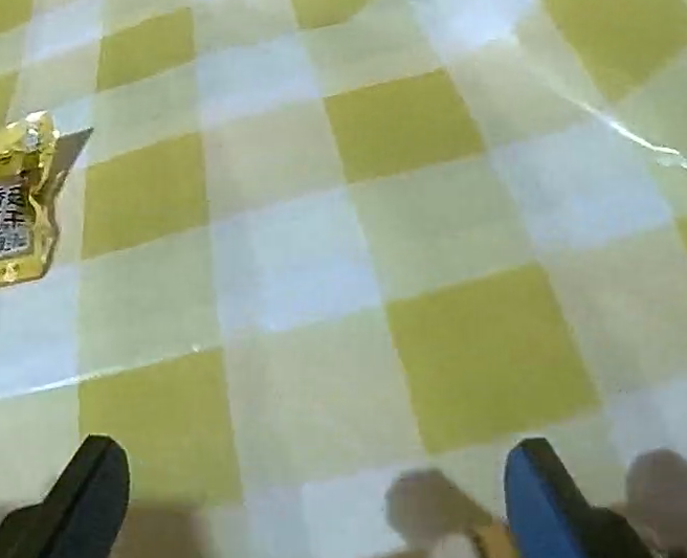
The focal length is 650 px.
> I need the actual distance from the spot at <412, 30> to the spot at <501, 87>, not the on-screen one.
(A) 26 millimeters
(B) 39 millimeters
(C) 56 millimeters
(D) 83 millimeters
C
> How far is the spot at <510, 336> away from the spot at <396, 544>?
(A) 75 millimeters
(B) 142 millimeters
A
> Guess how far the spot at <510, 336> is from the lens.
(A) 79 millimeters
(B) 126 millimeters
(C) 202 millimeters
C
